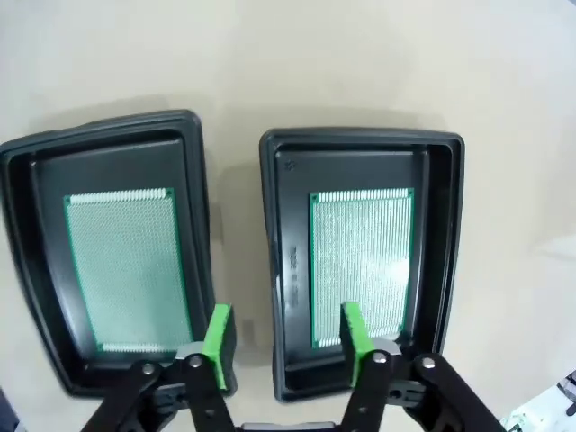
does the spot at pixel (97, 64) sit further than 70 millimetres away from the lens
Return JSON.
Answer: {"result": true}
Camera distance of the spot at pixel (422, 164), in millimeters? No need to be exact. Return JSON.
Answer: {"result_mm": 223}
How far away from the viewer does the spot at pixel (156, 114) sit, in millimeters? No need to be exact. Return JSON.
Answer: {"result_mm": 157}
At what distance from the camera does the spot at pixel (60, 212) appear, in millimeters? No need to be exact. Return JSON.
Answer: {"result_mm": 182}
Looking at this photo, what's the depth of the spot at pixel (323, 311), in millimeters? No need to be exact. Return JSON.
Answer: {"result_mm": 237}
Tell me how far it is between the spot at pixel (422, 164) and the spot at pixel (323, 311). I need it in millimeters. No need to be exact. Return JSON.
Answer: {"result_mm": 132}
